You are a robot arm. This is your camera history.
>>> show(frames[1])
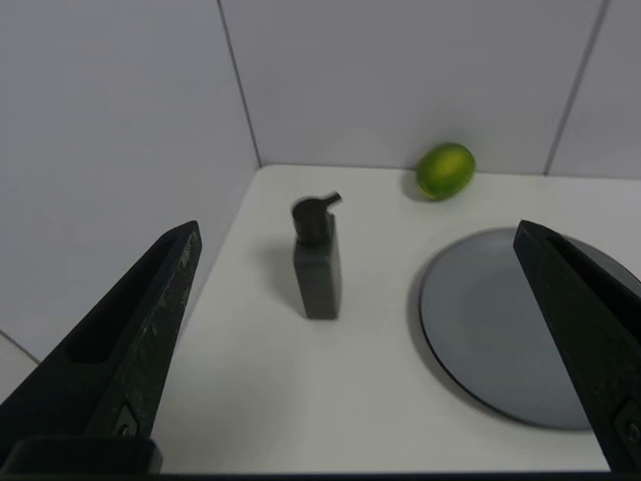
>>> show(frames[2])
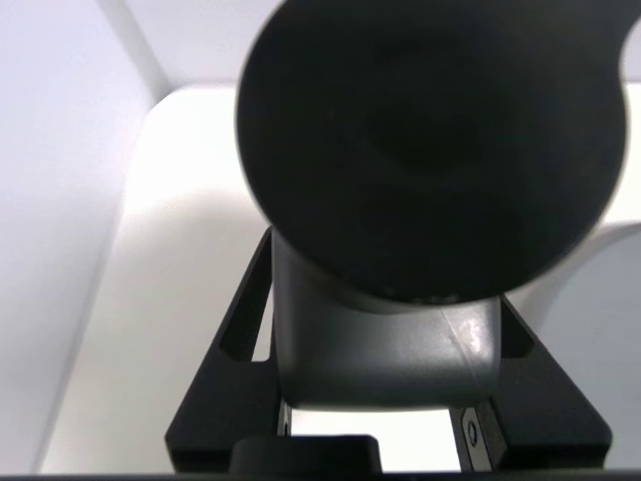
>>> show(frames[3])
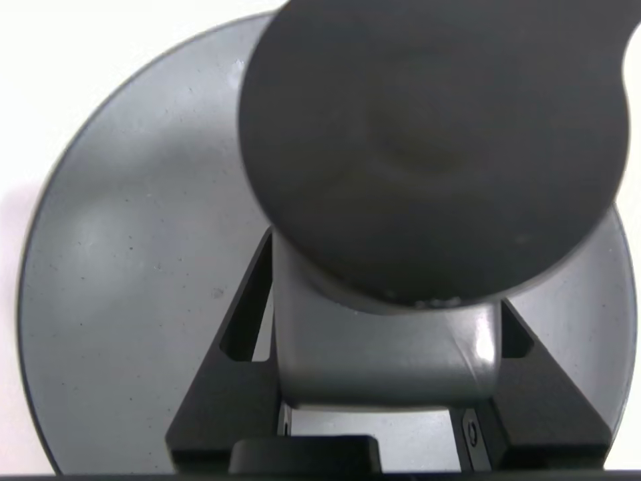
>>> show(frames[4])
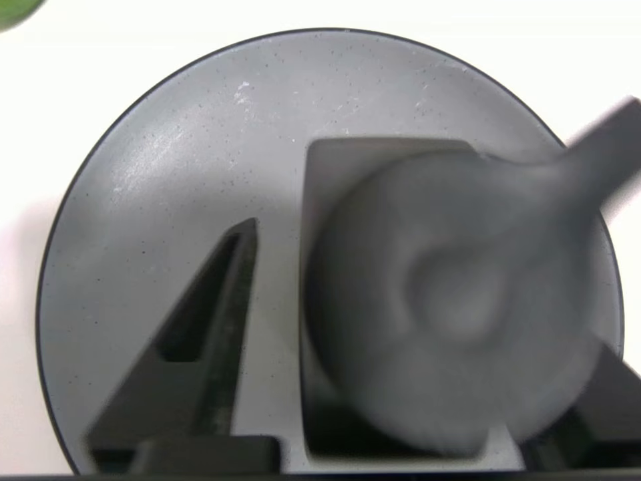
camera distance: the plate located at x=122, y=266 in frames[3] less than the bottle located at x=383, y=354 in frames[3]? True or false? false
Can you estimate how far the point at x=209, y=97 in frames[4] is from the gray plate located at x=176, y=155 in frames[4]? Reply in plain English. In the real scene, the gray plate located at x=176, y=155 in frames[4] and the point at x=209, y=97 in frames[4] are separated by 3 cm, point to point.
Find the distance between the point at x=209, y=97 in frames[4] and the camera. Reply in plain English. The camera is separated from the point at x=209, y=97 in frames[4] by 19 cm.
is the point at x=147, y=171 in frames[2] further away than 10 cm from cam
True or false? true
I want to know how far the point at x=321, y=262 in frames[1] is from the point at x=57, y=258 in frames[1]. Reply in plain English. Between the point at x=321, y=262 in frames[1] and the point at x=57, y=258 in frames[1], the distance is 21 cm.
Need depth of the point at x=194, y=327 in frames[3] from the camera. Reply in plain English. The distance from the camera to the point at x=194, y=327 in frames[3] is 18 cm.
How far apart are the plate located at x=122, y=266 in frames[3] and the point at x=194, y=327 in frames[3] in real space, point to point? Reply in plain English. Measured in 3D, the distance from the plate located at x=122, y=266 in frames[3] to the point at x=194, y=327 in frames[3] is 4 cm.
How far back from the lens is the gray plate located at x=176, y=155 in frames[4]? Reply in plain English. The range from the camera to the gray plate located at x=176, y=155 in frames[4] is 19 cm.
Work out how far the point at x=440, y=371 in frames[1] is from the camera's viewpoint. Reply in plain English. From where the picture was taken, the point at x=440, y=371 in frames[1] is about 41 cm away.
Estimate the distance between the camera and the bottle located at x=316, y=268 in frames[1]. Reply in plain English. From the lens, the bottle located at x=316, y=268 in frames[1] is about 38 cm away.
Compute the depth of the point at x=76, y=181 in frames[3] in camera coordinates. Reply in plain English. The estimated depth of the point at x=76, y=181 in frames[3] from the camera is 17 cm.
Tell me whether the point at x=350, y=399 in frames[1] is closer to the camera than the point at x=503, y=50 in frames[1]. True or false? true
